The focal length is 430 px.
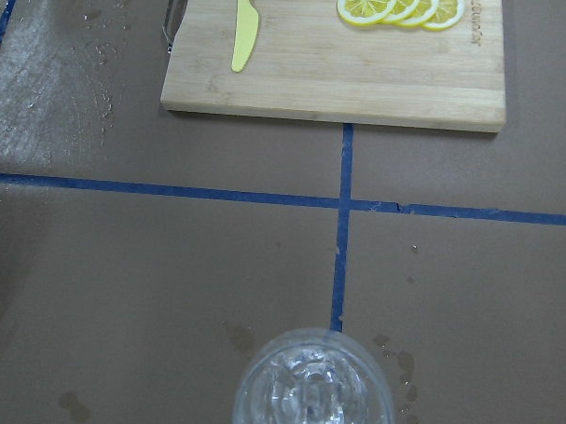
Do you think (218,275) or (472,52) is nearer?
(218,275)

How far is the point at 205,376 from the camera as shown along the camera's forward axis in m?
0.36

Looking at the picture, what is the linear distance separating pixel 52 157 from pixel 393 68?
351mm

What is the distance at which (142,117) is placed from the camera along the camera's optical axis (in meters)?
0.44

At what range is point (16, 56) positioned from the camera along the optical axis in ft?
1.58

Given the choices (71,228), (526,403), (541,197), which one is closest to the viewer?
(526,403)

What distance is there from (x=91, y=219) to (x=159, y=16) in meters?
0.24

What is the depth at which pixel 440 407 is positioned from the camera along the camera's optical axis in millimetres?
343

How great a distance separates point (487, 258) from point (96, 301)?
35.0 cm

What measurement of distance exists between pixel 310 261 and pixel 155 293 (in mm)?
143

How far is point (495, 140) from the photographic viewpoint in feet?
1.34

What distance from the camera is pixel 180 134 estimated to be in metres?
0.43

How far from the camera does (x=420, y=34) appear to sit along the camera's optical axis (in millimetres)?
429

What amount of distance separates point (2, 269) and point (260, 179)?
258 mm

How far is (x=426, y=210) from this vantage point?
392mm

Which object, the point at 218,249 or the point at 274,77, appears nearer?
the point at 218,249

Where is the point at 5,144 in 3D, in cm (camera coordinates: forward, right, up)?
(44.8, -28.7, 6.9)

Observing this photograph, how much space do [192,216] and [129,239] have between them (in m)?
0.06

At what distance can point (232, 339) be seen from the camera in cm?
37.1

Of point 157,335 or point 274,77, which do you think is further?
point 274,77

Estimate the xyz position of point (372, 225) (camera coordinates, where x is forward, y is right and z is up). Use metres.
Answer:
(0.391, 0.081, -0.013)

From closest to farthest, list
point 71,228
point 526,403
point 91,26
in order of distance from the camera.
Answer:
1. point 526,403
2. point 71,228
3. point 91,26

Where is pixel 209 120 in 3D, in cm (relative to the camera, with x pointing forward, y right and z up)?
(43.7, -7.4, 9.2)
